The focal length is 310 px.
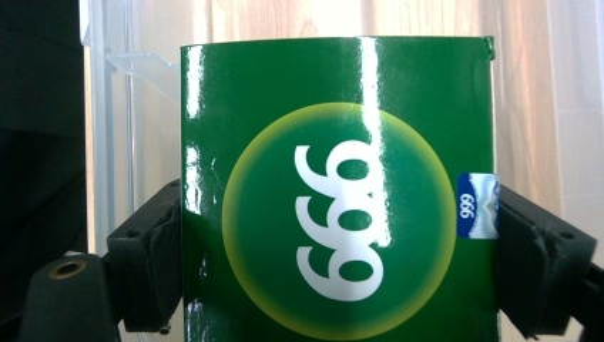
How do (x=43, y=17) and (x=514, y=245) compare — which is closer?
(x=514, y=245)

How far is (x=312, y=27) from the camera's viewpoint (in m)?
0.18

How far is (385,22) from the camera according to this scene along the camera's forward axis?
187mm

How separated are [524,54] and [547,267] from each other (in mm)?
179

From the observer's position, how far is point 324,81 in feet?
0.22

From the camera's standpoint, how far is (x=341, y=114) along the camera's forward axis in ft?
0.22

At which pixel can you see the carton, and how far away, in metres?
[335, 193], 0.068 metres

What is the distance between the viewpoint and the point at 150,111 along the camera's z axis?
183 mm

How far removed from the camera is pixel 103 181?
0.18 meters

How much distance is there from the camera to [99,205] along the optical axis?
177mm

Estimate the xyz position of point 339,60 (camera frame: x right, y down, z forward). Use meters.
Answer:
(0.008, -0.023, 0.066)

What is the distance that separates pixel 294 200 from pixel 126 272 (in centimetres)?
3.8

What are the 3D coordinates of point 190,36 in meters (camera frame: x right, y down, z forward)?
(-0.067, -0.080, 0.184)

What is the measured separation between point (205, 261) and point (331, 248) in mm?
29

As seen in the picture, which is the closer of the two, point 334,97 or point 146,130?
point 334,97

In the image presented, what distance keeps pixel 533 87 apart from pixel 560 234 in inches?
6.57

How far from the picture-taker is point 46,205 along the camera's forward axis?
224 mm
